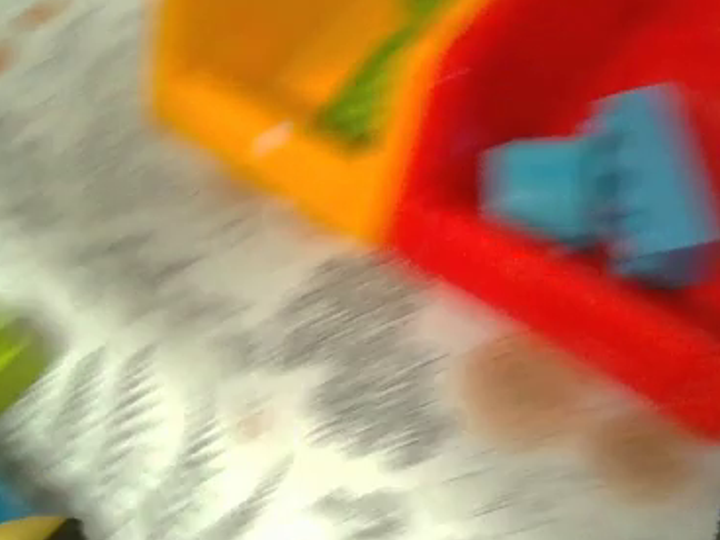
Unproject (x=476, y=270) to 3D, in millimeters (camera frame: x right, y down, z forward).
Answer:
(36, 0, 237)

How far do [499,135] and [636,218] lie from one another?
0.054 m

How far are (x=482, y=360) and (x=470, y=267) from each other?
39 mm

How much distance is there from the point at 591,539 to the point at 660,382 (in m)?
0.053

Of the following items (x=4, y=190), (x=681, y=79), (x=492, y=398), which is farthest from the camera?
(x=4, y=190)

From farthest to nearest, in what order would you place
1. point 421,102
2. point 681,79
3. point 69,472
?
point 681,79, point 69,472, point 421,102

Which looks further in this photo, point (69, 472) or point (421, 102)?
point (69, 472)

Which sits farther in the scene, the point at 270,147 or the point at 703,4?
the point at 703,4

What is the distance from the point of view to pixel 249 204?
0.314 metres

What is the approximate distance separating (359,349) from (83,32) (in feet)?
0.780

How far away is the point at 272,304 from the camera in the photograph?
288 mm

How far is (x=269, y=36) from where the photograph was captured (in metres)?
0.324

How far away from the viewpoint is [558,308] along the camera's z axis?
0.224 meters

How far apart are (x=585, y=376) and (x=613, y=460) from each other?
0.029 metres

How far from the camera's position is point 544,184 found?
25.2 cm

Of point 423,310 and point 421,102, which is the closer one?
point 421,102

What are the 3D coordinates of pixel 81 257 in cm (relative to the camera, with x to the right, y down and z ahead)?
(-11.5, -0.5, 32.0)

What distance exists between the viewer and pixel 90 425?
0.919 feet

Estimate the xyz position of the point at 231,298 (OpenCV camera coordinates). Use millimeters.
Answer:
(-48, 11, 294)

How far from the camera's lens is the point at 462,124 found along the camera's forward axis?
23.8 centimetres

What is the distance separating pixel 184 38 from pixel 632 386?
0.205m

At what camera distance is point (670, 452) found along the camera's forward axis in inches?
9.12

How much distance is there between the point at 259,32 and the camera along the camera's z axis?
0.320 metres
